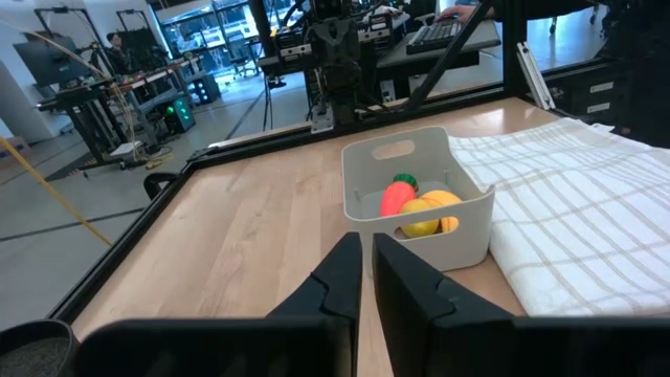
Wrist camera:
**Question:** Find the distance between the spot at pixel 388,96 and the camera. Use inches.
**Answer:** 43

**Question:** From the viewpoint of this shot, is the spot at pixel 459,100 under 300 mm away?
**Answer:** No.

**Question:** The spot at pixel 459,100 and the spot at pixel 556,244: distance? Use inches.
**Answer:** 18

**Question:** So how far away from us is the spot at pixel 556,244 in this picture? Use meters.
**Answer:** 0.31

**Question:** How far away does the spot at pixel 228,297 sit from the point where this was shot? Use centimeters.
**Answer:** 37

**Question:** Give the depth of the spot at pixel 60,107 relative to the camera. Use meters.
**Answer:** 3.50

